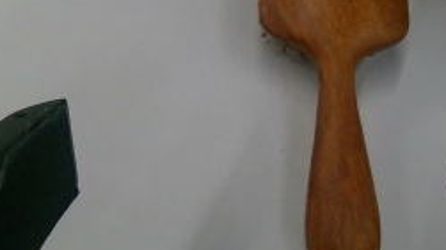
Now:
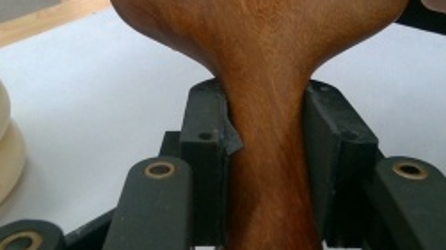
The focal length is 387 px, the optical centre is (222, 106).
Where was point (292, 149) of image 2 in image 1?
moved
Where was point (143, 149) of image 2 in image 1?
hidden
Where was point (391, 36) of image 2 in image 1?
out of view
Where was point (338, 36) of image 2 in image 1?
on the gripper
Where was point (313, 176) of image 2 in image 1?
on the gripper
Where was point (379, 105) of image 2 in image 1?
hidden
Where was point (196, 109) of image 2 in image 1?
on the gripper
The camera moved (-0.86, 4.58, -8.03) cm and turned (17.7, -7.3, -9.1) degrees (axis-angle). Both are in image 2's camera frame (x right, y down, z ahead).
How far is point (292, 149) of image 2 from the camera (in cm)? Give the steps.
Same point in image 1: it moved, so can't triangulate
Depth ~ 8.1 cm
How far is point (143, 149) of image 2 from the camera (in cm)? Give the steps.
Same point in image 1: hidden, so can't triangulate
Depth ~ 26.3 cm
